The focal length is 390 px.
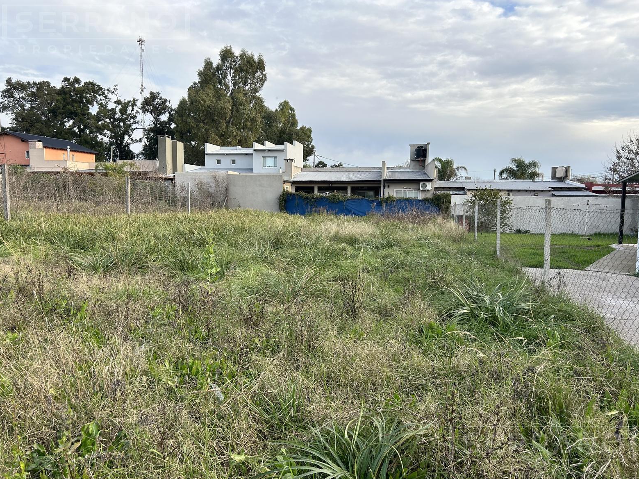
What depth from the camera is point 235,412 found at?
2327 mm

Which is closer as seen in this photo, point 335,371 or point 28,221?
point 335,371

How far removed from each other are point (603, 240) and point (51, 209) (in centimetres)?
1792

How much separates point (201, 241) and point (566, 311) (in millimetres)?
5788

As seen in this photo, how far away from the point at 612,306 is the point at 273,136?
42.2 m

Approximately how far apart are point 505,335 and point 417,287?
1578 mm

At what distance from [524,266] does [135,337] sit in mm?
7354

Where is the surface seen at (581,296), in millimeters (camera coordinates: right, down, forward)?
(3682, 805, 5449)

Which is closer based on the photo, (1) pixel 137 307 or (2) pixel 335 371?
(2) pixel 335 371

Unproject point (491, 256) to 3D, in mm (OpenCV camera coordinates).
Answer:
(3500, 349, 7890)

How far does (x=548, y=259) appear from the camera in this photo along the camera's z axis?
535 centimetres

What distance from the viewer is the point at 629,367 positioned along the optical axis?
9.25 feet

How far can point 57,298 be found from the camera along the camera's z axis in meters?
3.96

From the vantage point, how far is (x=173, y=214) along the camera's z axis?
1042 cm

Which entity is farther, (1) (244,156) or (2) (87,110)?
(2) (87,110)

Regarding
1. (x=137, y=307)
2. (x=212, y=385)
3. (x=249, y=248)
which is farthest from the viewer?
(x=249, y=248)

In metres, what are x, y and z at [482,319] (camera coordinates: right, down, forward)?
(1.64, 0.81, 3.90)

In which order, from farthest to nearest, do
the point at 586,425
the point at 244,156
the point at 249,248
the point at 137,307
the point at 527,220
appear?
the point at 244,156, the point at 527,220, the point at 249,248, the point at 137,307, the point at 586,425

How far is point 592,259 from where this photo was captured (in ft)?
30.7

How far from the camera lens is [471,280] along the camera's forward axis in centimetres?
500

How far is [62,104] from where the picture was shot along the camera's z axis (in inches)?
1753

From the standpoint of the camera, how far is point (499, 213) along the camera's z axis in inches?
290

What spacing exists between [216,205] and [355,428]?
18.9 m
